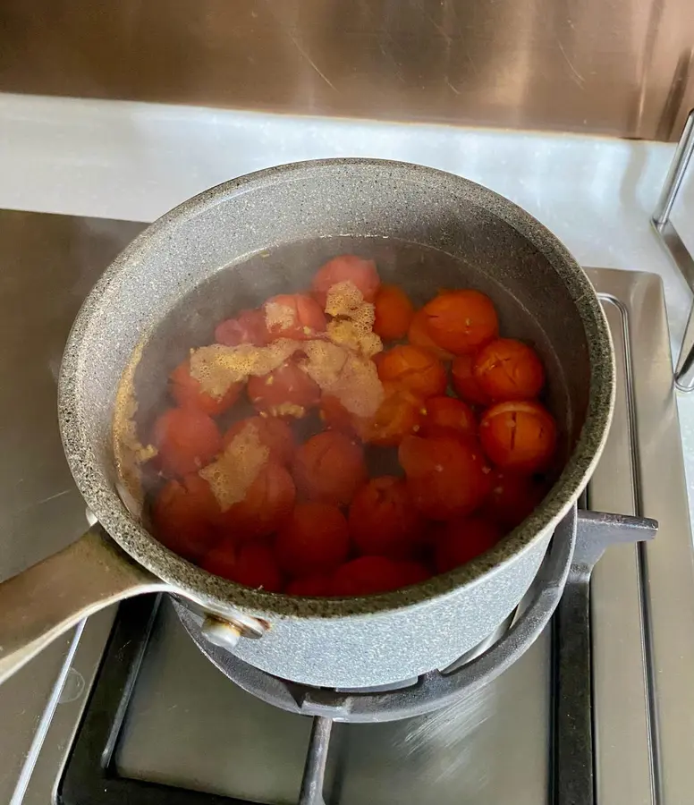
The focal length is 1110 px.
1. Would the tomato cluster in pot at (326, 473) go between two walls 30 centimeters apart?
yes
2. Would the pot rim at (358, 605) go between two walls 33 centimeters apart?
yes
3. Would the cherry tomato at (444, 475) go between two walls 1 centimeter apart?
no
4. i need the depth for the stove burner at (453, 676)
42.7 centimeters
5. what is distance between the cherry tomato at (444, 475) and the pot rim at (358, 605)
9.0 centimeters
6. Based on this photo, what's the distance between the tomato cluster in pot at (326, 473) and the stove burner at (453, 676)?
9.5 centimeters
